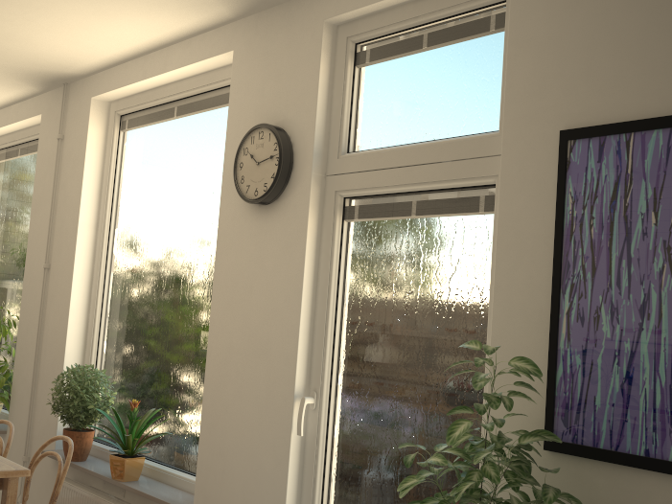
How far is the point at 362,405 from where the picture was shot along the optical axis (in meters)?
3.43

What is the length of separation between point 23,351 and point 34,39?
2149mm

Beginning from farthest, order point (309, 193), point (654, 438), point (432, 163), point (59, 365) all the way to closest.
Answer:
1. point (59, 365)
2. point (309, 193)
3. point (432, 163)
4. point (654, 438)

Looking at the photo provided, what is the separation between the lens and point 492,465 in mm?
2372

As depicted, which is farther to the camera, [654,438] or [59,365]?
[59,365]

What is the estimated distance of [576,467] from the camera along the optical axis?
259 cm

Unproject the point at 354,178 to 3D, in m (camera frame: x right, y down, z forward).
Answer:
(0.07, -0.31, 3.56)

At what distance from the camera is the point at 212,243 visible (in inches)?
175

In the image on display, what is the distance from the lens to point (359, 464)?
3.41 metres

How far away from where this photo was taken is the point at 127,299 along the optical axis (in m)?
5.05

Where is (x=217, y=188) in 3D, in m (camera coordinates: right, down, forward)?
(-0.63, -0.34, 4.48)

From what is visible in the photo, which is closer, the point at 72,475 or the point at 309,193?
the point at 309,193

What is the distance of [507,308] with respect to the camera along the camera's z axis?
2.83 m

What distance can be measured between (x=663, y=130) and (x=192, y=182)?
2.78 meters

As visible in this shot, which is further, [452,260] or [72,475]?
[72,475]

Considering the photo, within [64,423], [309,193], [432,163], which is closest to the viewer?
[432,163]

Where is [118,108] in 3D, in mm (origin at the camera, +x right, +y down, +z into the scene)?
(-1389, -915, 5345)

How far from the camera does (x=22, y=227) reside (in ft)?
20.9

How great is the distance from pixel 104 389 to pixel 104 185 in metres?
1.30

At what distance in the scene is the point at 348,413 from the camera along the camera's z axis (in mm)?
3485

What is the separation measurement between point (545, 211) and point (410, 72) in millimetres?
973

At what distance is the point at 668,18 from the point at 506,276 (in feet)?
3.02

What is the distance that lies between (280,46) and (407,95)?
79 cm
